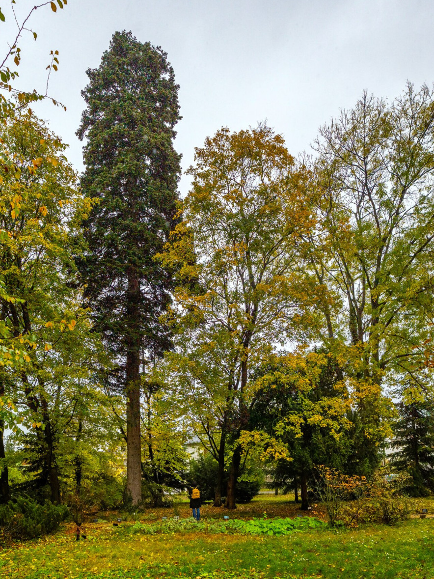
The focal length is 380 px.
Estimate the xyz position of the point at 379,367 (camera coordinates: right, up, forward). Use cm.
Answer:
(650, -311, 1497)

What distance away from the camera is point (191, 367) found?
13084 millimetres

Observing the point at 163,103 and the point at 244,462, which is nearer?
the point at 244,462

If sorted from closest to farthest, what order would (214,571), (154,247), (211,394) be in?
(214,571) < (211,394) < (154,247)

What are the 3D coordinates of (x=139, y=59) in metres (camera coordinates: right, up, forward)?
(-3.65, 10.79, 17.85)

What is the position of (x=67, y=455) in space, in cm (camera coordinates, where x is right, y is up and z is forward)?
(-483, -538, 1208)

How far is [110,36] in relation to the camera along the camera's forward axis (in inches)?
731

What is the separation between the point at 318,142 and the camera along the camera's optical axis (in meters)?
18.8

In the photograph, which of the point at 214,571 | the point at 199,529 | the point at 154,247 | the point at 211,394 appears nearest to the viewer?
the point at 214,571

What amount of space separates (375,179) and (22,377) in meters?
16.6

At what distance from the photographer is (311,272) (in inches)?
836

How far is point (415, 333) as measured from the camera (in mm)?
16239

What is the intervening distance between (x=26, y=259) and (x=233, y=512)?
1160 cm

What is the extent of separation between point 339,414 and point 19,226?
509 inches

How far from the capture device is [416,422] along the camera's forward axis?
19.3 meters

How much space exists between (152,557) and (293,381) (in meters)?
7.03

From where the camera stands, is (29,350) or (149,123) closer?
(29,350)

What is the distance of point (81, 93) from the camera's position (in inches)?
726

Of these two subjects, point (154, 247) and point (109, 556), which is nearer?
point (109, 556)

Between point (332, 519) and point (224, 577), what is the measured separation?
18.7 ft

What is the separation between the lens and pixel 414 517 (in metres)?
12.4

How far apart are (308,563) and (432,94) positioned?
17.9 meters

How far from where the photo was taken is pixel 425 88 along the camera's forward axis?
16.1 meters
